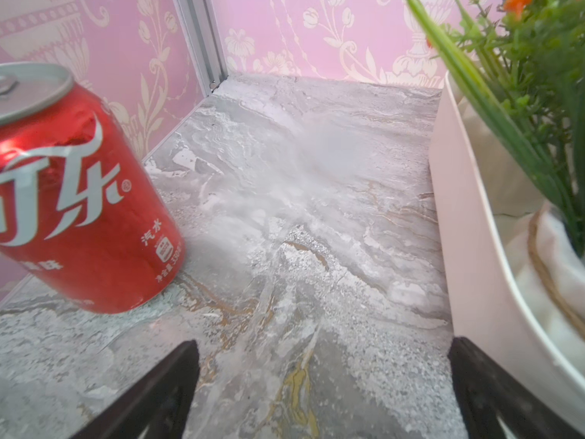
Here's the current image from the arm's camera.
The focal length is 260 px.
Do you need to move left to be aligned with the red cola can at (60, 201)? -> yes
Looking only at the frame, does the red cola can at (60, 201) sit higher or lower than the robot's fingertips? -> higher
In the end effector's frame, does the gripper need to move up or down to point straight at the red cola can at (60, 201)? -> up
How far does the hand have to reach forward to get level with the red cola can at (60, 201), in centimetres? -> roughly 2.7 cm
